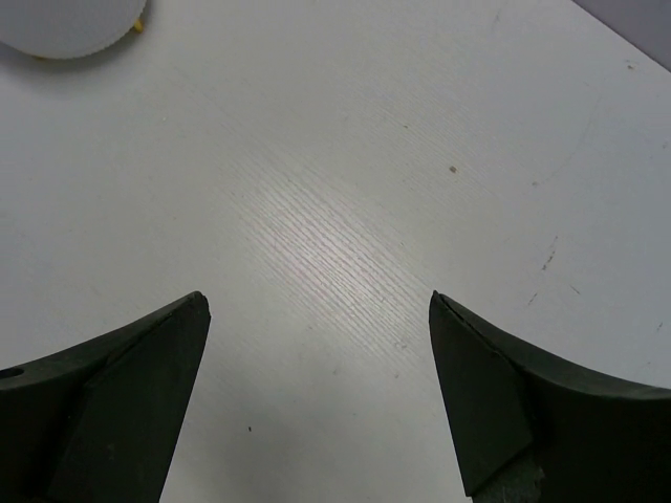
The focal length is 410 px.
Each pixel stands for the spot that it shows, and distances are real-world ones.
The distance from pixel (505, 226) to pixel (331, 257) is 15.1 centimeters.
Pixel (331, 257) is at a depth of 33.6 centimeters.
Measured from the camera, pixel (410, 128) is 36.1 centimeters away.
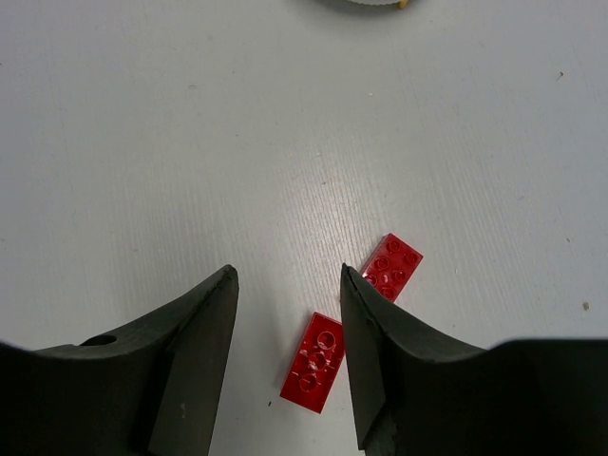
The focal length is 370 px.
The distance from pixel (540, 275) to pixel (161, 180) is 32.0 centimeters.
Pixel (230, 324) is at a depth of 13.6 centimeters.
Measured from the camera, pixel (299, 294) is 29.2 centimeters away.
